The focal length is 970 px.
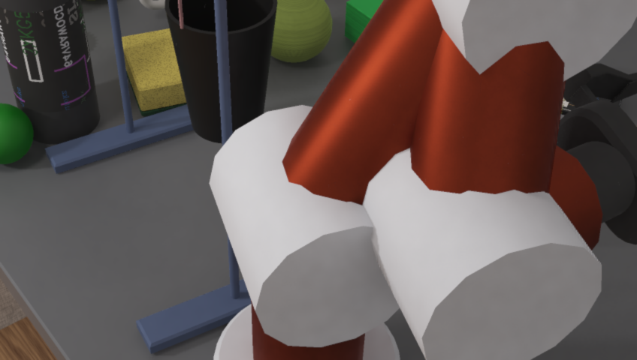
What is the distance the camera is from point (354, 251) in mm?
563

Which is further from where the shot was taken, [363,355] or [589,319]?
[589,319]

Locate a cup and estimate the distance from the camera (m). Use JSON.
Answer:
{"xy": [204, 61], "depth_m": 0.699}

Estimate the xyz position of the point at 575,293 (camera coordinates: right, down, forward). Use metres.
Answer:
(0.138, 0.061, 0.524)

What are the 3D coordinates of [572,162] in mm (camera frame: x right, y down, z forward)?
(148, -10, 566)

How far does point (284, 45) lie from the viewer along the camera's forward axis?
3.280ft

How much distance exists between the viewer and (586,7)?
49.2cm

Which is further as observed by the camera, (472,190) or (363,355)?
(363,355)

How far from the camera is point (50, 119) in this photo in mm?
915

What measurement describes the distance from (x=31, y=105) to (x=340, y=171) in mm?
452

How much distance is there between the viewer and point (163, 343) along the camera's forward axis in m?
0.755

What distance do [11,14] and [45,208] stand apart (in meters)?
0.173

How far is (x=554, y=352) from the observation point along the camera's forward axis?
2.523ft

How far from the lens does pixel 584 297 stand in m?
0.529

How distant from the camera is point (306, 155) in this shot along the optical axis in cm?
56.9

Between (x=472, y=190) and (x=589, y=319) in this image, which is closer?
(x=472, y=190)

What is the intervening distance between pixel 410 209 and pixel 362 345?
0.645 ft

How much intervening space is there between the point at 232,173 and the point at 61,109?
356 mm
